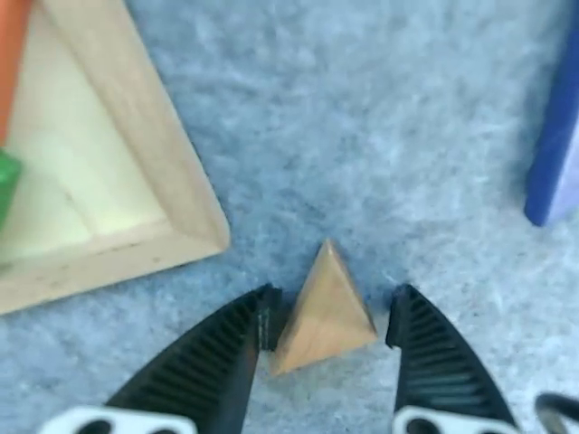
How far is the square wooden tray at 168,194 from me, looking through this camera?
It's 3.4 inches away.
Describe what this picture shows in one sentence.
A gripper's two black fingers are on either side of a small wooden triangular piece on a mottled grey-blue surface, with part of a wooden tray at the left and a blue object at the right.
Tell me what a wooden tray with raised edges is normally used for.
It is normally used for holding or carrying items.
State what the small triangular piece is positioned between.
It is between the two black gripper fingers.
